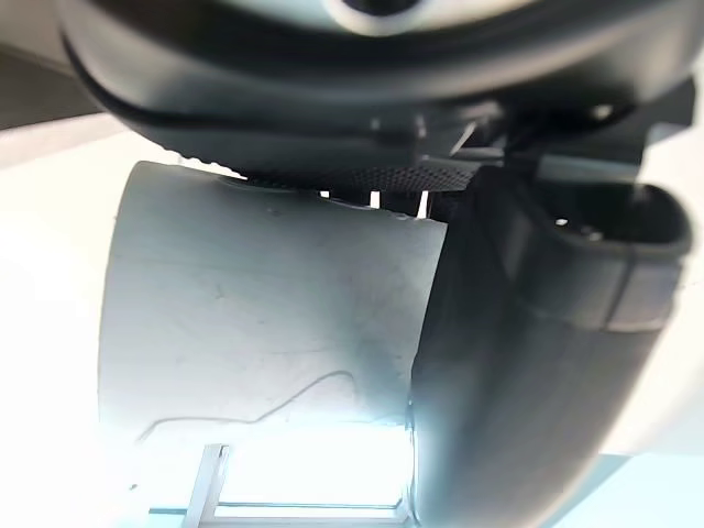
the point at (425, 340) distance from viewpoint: 69mm
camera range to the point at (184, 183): 75mm
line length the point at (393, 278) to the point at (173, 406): 59mm
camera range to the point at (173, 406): 74mm
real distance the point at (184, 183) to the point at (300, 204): 26mm
